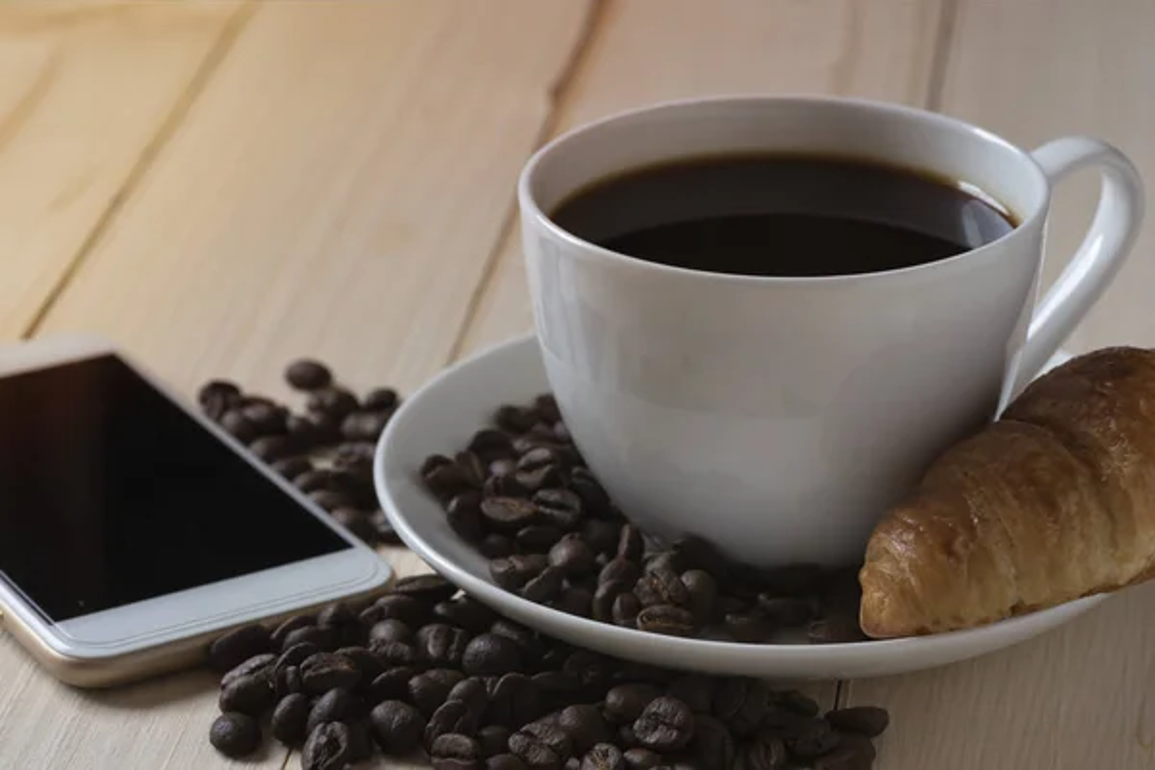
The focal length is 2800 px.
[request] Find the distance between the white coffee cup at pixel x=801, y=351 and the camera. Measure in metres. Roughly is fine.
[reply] 0.49 metres
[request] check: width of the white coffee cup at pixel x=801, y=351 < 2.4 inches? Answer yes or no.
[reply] no
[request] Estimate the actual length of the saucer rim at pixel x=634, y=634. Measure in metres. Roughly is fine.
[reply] 0.13 metres
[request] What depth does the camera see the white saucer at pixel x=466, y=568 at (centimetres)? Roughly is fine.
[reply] 52 centimetres
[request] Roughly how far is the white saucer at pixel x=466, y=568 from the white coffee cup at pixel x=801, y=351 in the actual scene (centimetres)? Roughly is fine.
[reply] 8 centimetres
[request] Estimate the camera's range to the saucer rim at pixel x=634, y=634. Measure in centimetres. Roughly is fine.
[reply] 48 centimetres
